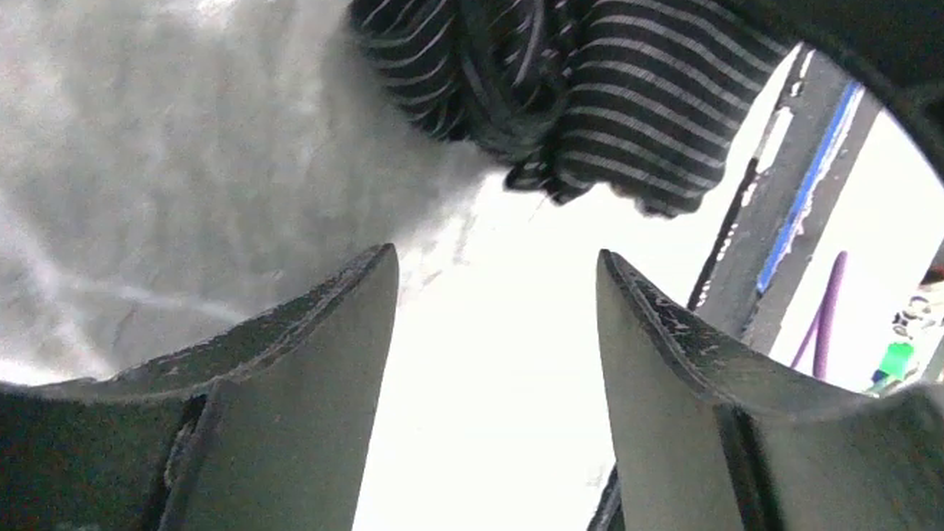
How far should I advance the hand so its fingertips are level with the striped cloth seen at <554, 52> in cm? A rough figure will do. Spell it out. Answer: Three centimetres
In order to align with the striped cloth seen at <554, 52>, should the arm translate left or right? Answer: Right
